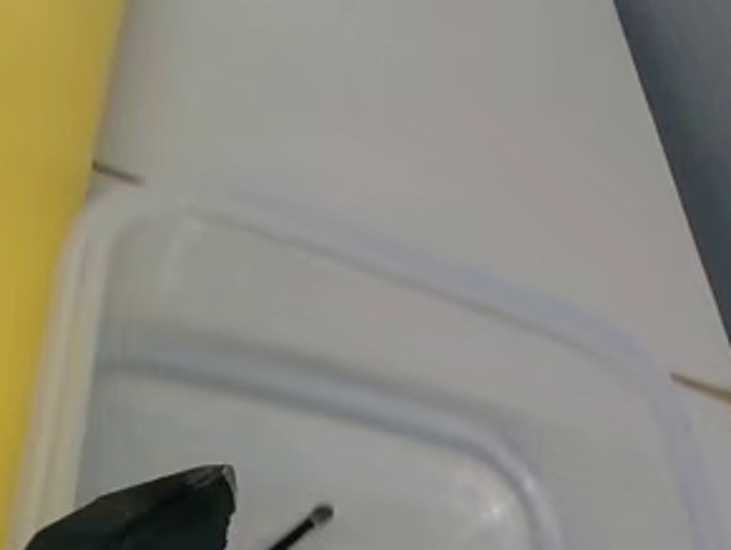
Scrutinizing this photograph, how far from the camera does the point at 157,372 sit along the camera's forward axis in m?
0.216

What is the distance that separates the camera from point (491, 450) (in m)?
0.257

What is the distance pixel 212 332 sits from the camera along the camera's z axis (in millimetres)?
234

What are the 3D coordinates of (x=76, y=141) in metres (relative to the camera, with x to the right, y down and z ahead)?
(-0.068, -0.031, 0.249)

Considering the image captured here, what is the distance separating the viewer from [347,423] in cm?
24.0

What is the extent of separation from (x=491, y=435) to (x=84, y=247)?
0.112 m

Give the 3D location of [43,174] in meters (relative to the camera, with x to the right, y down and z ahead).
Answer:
(-0.072, -0.022, 0.237)

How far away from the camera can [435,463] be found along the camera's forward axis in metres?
0.246

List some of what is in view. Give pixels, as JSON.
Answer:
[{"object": "clear tray", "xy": [162, 277]}]

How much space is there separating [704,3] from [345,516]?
0.417 m

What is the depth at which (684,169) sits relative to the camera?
1.676 ft

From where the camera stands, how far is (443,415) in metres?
0.256

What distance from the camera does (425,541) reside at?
0.229 meters
